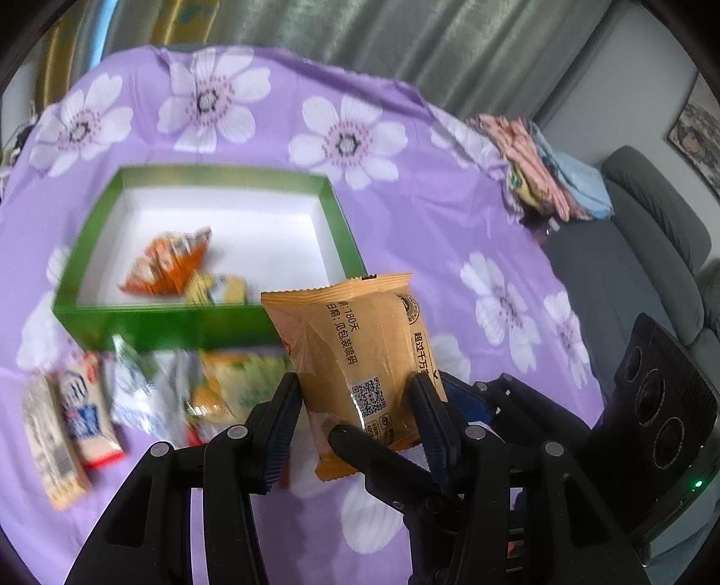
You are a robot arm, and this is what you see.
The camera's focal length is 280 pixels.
Quick one: depth of pixel (420, 230), in cm? Return JSON.
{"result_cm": 45.9}
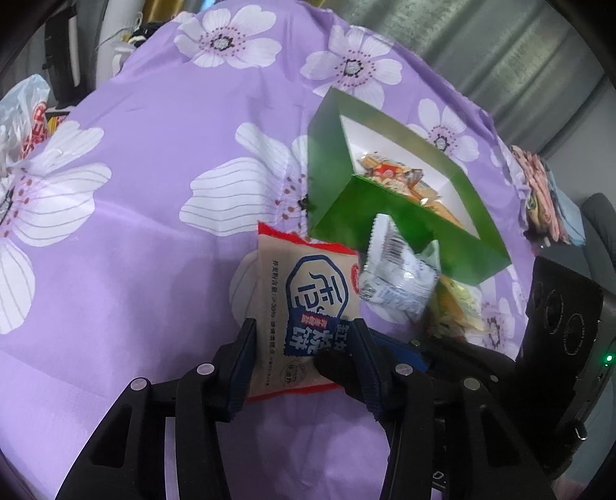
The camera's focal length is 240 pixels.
Quick one: depth of pixel (472, 264), in cm? Return JSON.
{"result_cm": 22.5}
